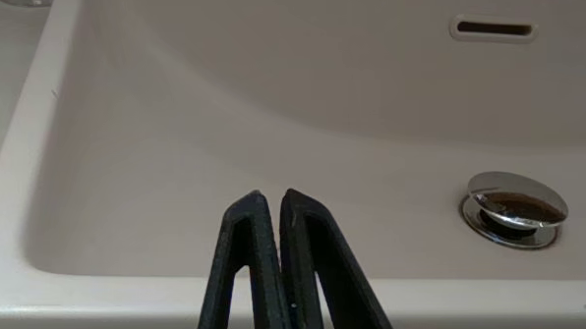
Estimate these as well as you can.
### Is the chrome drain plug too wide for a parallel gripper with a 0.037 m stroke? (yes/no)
yes

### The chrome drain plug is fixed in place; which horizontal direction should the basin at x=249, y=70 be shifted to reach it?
right

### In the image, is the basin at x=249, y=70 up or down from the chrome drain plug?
up

